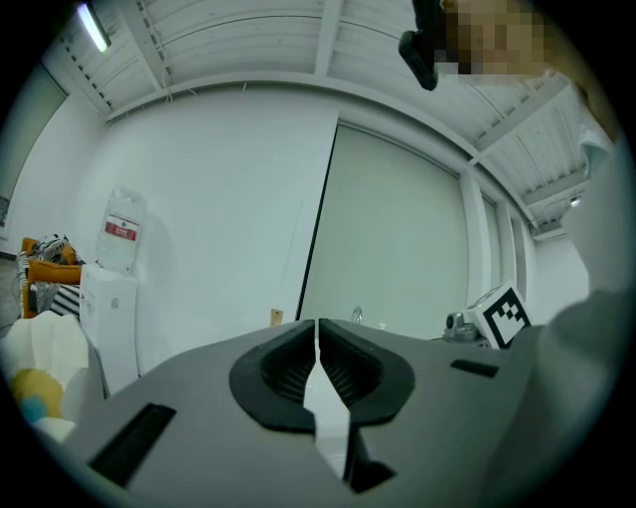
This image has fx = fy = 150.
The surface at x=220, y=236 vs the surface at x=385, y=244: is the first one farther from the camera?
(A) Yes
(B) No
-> B
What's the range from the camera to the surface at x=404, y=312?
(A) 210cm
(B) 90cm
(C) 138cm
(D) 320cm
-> B
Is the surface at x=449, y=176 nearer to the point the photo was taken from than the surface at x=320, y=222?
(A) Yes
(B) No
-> B
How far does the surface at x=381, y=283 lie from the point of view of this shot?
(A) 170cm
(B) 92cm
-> B
